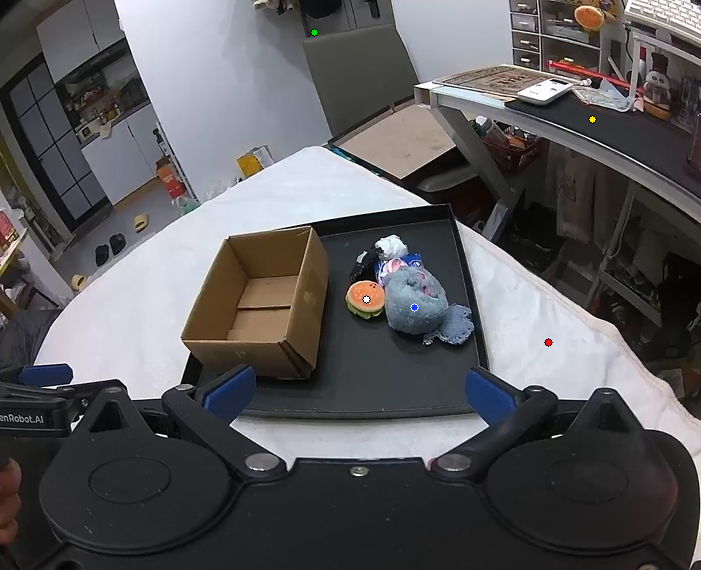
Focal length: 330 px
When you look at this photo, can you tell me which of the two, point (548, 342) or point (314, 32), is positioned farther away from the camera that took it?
Point (314, 32)
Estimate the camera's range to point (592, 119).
29.5 cm
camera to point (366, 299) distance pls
42.7 cm
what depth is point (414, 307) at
36.6 cm
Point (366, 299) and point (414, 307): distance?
8.0 cm
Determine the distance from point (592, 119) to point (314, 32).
156.6 cm
